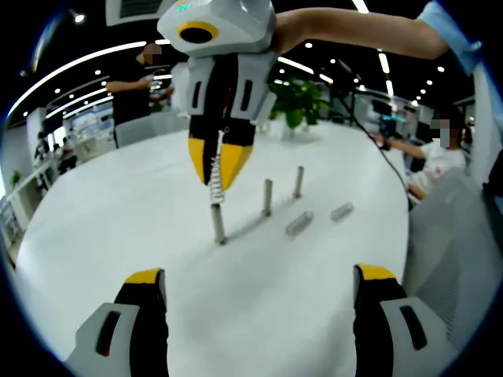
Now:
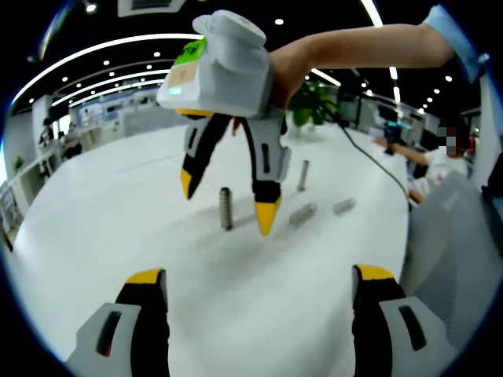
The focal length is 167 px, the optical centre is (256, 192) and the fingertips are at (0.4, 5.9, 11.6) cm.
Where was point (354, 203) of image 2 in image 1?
[352, 208]
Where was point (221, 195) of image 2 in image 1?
[212, 211]
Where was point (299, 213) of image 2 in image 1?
[296, 222]
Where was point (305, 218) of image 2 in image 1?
[302, 227]
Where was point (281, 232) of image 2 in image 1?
[278, 242]
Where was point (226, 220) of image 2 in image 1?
[219, 234]
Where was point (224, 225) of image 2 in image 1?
[217, 240]
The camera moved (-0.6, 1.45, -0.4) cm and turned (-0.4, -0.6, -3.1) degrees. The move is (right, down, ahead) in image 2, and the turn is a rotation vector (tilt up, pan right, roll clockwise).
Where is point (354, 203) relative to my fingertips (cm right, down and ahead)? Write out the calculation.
In image 1: (352, 208)
Lens distortion: too large to triangulate
Depth by eye ≈ 26.7 cm
Right of the camera ≈ 17.9 cm
Down from the camera ≈ 2.1 cm
From the fingertips = (right, down, depth) - fingertips = (17.9, 2.1, 26.7) - (0.4, 5.9, 11.6) = (17.5, -3.8, 15.1) cm
Between the fingers? no
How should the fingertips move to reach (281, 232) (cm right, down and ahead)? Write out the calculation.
In image 1: (278, 242)
Lens distortion: too large to triangulate
Depth by eye ≈ 21.4 cm
Right of the camera ≈ 3.4 cm
Down from the camera ≈ 5.2 cm
From the fingertips = (right, down, depth) - fingertips = (3.4, 5.2, 21.4) - (0.4, 5.9, 11.6) = (3.0, -0.7, 9.8) cm
Between the fingers? no
